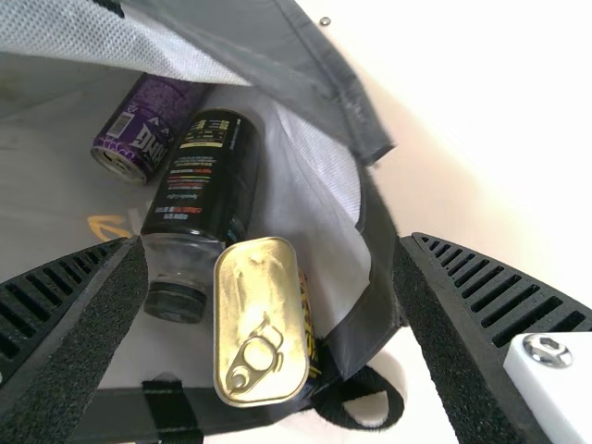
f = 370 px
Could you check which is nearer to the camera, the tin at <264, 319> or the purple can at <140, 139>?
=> the tin
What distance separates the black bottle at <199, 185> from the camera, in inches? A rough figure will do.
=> 10in
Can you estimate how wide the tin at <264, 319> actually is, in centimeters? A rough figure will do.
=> 6cm
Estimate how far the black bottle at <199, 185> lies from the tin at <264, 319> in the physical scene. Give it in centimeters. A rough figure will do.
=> 10cm
